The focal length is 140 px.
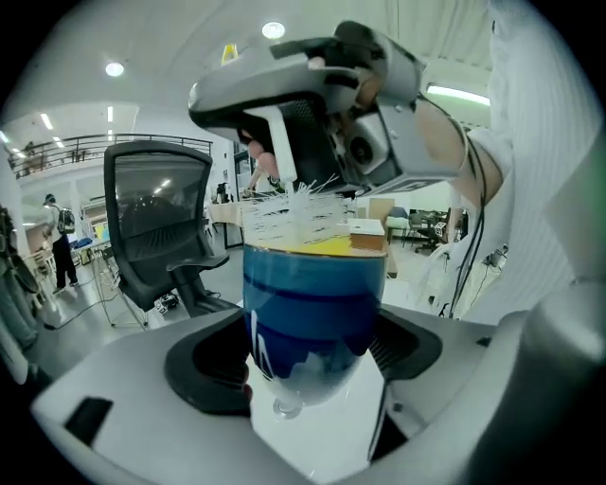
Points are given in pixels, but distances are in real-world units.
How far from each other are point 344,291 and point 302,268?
23 mm

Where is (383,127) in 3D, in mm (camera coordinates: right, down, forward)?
(43, -63, 62)

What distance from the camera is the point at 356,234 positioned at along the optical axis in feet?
3.52

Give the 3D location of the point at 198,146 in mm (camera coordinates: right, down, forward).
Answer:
(-3911, -3447, 3962)

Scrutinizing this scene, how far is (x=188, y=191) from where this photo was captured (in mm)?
544

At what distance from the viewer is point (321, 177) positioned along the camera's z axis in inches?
4.13

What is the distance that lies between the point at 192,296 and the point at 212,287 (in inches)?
50.36

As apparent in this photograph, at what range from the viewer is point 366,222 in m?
1.36

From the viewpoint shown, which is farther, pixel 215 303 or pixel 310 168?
pixel 215 303

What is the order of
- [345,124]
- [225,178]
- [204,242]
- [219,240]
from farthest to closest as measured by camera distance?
[225,178] > [219,240] > [204,242] > [345,124]

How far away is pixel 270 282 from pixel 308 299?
0.067 feet

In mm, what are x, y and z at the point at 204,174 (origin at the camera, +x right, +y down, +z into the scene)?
(-493, -323, 586)

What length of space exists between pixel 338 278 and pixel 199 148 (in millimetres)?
6522

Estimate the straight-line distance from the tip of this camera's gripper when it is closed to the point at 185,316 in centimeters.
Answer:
121.6

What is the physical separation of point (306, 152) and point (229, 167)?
5.59 metres

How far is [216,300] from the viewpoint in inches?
6.80

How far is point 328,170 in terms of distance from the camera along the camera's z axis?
0.10 m

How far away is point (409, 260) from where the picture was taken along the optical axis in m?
2.16

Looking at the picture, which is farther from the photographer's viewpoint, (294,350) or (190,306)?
(190,306)

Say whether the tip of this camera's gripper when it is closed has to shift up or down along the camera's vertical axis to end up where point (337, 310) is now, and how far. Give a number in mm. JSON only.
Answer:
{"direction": "up", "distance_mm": 19}

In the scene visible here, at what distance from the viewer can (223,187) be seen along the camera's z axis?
4.46 meters

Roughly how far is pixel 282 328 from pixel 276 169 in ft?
0.33

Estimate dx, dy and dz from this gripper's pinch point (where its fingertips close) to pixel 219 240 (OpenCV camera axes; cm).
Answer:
(-180.7, -5.3, 262.8)

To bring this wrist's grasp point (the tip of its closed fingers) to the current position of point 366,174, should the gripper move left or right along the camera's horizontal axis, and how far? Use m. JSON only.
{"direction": "right", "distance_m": 0.037}

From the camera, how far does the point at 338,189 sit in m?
0.11

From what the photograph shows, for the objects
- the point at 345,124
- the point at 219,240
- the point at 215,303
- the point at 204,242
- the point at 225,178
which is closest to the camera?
the point at 345,124
